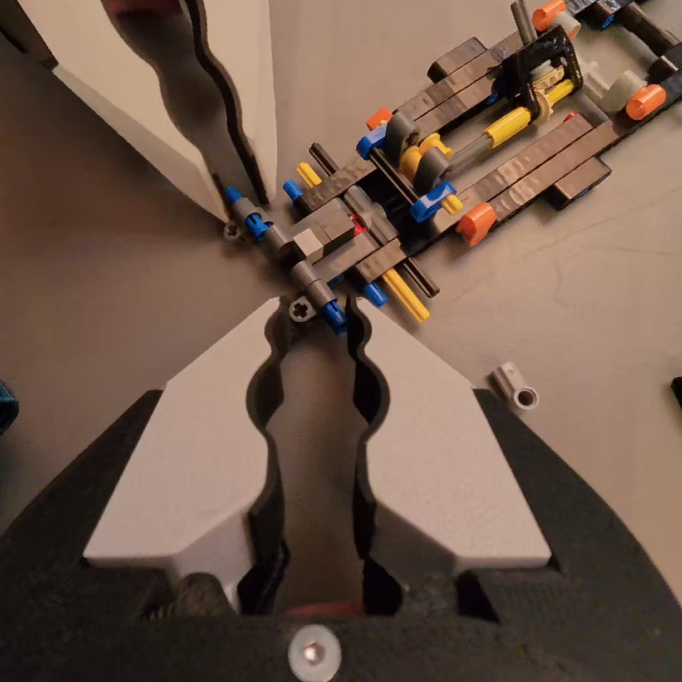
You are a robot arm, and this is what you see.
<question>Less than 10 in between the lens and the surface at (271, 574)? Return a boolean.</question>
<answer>True</answer>
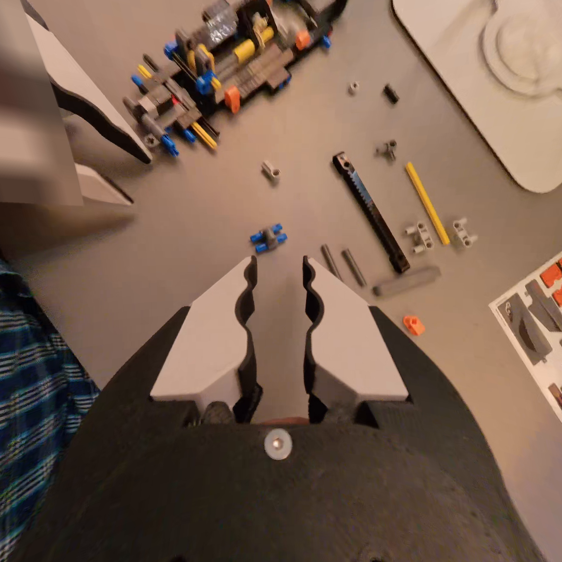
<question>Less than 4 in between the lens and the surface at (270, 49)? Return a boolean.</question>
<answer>False</answer>
